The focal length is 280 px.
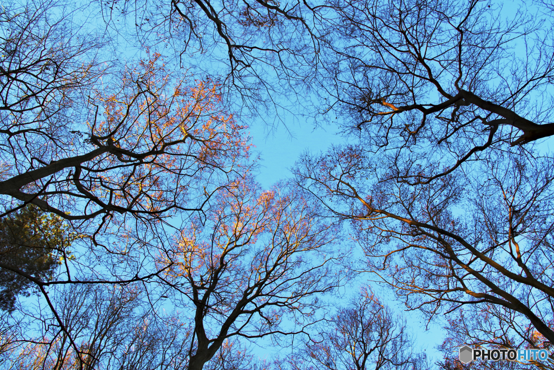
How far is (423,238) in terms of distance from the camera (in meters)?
7.64

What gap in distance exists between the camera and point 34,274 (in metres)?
4.97

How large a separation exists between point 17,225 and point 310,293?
25.6ft

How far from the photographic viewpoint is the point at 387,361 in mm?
10977

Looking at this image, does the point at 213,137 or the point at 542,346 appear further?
the point at 542,346

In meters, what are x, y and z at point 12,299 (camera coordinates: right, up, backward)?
(-4.56, -1.98, -4.83)

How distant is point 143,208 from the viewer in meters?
3.87

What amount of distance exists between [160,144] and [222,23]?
7.84 ft

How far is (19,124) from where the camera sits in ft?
13.3

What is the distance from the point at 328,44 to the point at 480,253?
17.9ft

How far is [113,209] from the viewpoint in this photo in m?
3.30

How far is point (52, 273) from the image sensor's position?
4715 millimetres

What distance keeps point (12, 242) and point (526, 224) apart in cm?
1005

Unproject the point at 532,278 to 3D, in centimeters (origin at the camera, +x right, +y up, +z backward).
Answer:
(520, -190, -569)

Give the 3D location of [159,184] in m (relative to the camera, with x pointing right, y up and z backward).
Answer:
(-2.00, 0.01, -4.77)

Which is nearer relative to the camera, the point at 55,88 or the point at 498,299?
the point at 55,88

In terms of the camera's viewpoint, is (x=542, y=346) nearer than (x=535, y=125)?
No

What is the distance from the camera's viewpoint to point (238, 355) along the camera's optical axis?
33.7ft

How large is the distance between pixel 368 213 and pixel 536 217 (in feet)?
12.7

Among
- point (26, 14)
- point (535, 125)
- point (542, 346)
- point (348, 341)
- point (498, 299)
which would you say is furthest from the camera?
point (348, 341)

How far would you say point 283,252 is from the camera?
968 centimetres

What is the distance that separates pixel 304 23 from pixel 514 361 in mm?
11254

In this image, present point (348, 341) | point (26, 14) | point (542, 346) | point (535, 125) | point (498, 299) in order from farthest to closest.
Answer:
point (348, 341) → point (542, 346) → point (498, 299) → point (535, 125) → point (26, 14)
